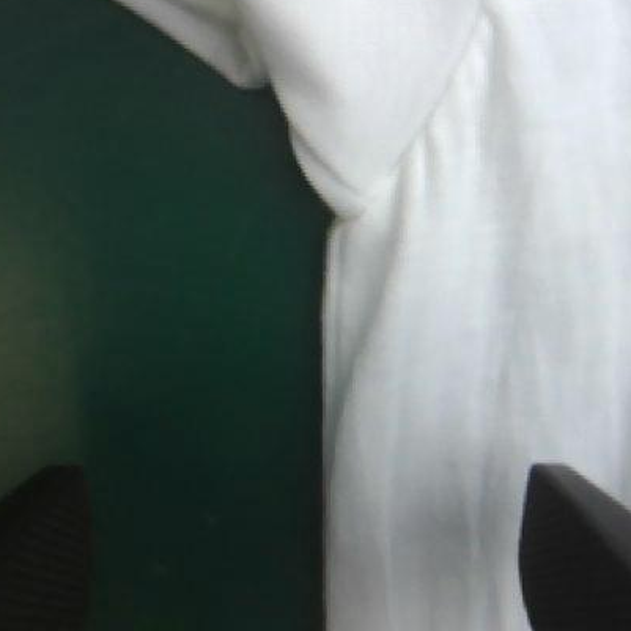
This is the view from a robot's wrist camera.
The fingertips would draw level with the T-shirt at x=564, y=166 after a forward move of 33 millimeters.
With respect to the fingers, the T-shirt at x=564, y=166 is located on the right.
